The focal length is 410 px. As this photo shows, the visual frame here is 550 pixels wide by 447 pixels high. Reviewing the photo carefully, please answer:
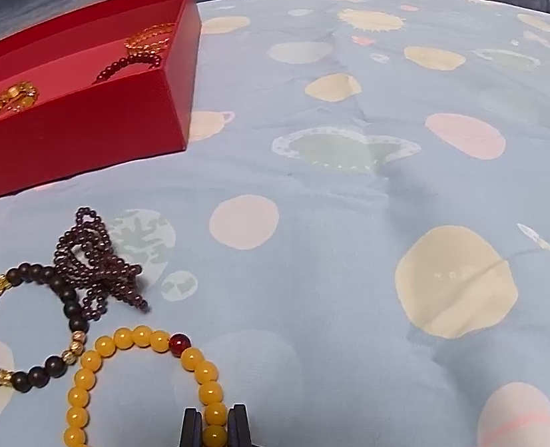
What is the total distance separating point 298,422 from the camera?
0.115 metres

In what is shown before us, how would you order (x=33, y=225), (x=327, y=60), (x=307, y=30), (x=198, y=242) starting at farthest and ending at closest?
(x=307, y=30), (x=327, y=60), (x=33, y=225), (x=198, y=242)

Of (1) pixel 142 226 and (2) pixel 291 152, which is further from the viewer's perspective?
(2) pixel 291 152

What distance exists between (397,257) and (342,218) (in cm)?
3.0

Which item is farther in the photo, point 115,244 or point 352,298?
point 115,244

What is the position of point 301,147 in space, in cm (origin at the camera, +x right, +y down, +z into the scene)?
(1.4, -3.9, 21.0)

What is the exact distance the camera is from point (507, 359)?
0.114 meters

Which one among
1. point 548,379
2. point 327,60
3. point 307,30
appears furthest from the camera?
point 307,30

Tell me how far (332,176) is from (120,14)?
310mm

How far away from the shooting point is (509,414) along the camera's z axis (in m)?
0.101

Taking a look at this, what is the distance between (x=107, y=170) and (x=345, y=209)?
5.07 inches

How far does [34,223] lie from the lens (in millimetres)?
193

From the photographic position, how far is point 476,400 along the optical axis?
10.9 cm

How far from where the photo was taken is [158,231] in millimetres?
177

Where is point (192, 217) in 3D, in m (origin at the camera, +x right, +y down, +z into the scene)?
(-0.036, -0.003, 0.181)

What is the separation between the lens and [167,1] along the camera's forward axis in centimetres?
35.9

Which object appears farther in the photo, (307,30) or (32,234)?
(307,30)

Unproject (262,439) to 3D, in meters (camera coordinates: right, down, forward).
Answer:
(-0.003, 0.064, 0.112)

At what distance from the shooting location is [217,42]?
0.333m

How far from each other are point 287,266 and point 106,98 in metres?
0.119

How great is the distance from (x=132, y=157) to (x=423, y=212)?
0.487ft

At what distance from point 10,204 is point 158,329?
0.465 feet

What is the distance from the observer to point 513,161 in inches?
7.84
